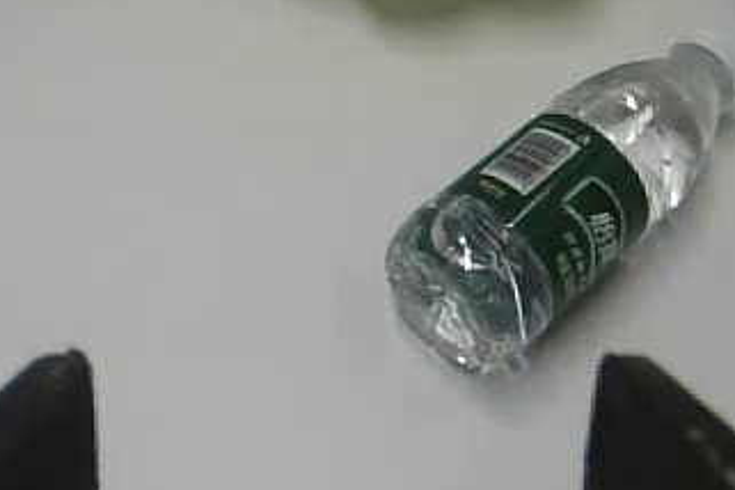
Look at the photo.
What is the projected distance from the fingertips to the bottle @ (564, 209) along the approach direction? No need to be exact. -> I'd say 10 in.
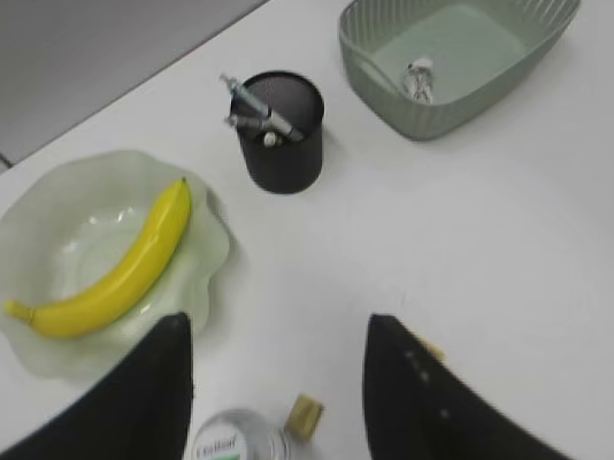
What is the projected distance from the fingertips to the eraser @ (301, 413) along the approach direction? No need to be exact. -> I'd say 11 in.
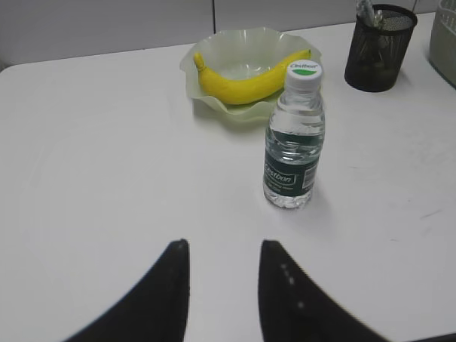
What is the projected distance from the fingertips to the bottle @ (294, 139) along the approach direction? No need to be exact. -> I'd say 10 in.
